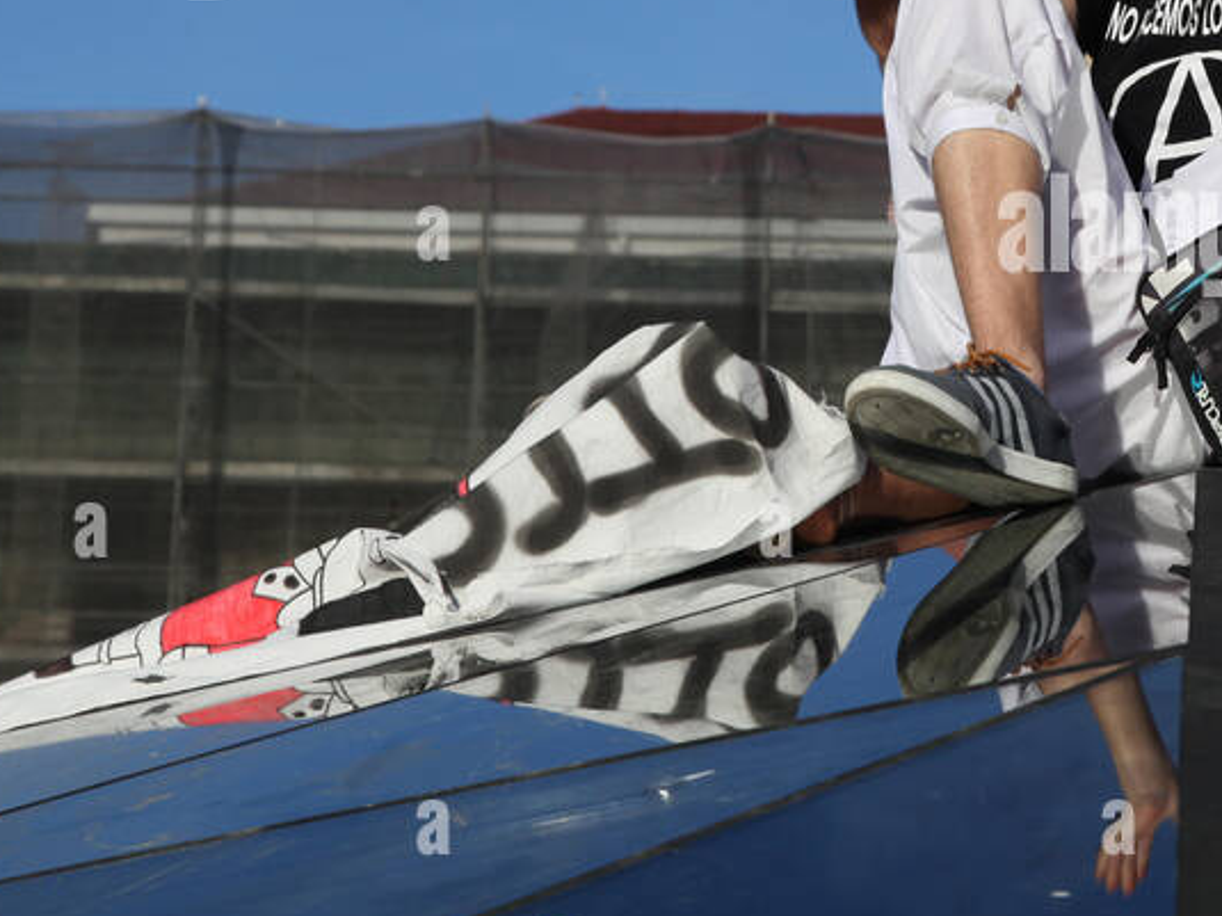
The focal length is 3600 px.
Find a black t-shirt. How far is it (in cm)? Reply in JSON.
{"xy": [1200, 1], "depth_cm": 345.5}
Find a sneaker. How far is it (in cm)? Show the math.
Position in the image: (969, 432)
Endpoints: (843, 394), (1079, 467)
Apparent size = sqrt((1079 - 843)**2 + (467 - 394)**2) = 247 px
Physical size ~ 19.8 cm
Depth = focal length * physical size / apparent size = 3600 * 19.8 / 247 = 288.6 cm
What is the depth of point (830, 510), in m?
3.07
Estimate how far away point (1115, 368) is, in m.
3.26
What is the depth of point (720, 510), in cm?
297.2
